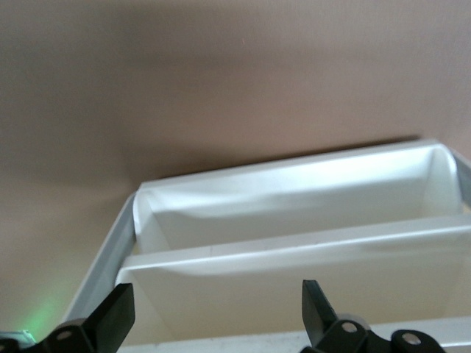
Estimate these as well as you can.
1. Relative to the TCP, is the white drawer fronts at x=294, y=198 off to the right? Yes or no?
Yes.
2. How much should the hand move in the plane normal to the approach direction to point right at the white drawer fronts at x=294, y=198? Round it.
0.06 meters to the right; 0.04 meters up.
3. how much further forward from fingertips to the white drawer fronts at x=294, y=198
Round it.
About 0.09 meters.
